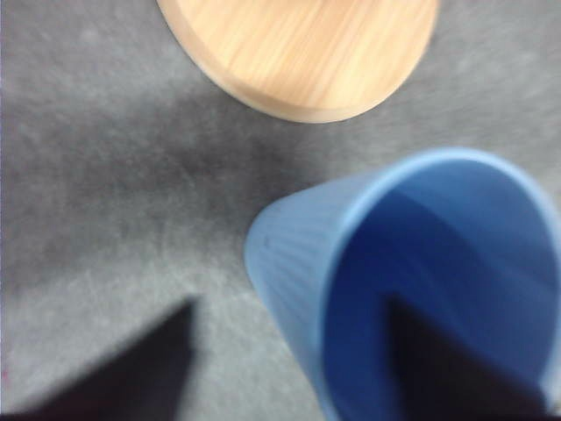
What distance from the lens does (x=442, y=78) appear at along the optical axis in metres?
0.234

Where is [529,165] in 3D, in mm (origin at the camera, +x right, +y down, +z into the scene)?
(155, -29, 260)

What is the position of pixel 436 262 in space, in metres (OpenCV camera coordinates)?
(0.057, 0.021, 0.157)

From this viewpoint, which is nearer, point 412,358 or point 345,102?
point 412,358

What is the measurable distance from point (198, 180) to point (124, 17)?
76 mm

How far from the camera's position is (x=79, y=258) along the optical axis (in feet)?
0.552

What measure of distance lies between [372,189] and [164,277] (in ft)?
0.396

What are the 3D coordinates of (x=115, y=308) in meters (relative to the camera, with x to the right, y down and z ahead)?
(-0.077, 0.043, 0.174)

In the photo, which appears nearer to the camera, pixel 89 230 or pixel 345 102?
pixel 89 230

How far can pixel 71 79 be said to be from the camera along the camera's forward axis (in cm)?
16.5

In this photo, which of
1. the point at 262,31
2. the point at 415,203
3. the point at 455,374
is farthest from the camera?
the point at 262,31

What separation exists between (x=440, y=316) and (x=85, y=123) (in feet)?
0.535

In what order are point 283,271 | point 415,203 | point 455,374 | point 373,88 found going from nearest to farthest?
point 455,374 < point 283,271 < point 415,203 < point 373,88

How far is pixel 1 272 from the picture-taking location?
158 mm

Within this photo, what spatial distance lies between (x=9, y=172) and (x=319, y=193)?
12.5 cm

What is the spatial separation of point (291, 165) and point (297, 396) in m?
0.119

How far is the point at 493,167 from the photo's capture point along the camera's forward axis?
0.107m

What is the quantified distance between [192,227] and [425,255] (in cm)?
10.3

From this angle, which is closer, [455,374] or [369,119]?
[455,374]

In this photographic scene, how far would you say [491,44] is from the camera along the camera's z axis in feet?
0.809

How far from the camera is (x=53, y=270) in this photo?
165 mm

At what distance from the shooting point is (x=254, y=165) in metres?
0.194

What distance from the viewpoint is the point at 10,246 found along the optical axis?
0.159 metres
